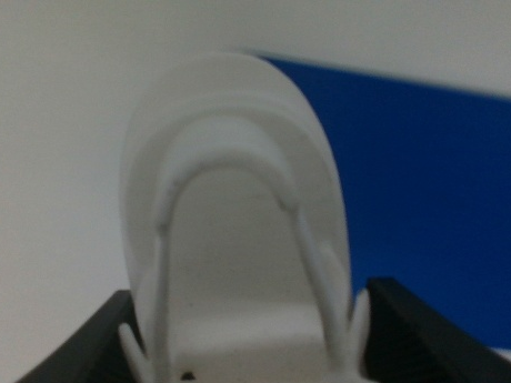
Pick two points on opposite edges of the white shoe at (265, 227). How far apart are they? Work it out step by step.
True size ≈ 8.2 cm
Endpoints: (123, 227), (344, 227)
Size in the image = 344 - 123 = 221 px
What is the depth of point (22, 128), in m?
0.18
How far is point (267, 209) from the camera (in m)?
0.11
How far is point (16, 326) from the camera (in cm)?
19.3
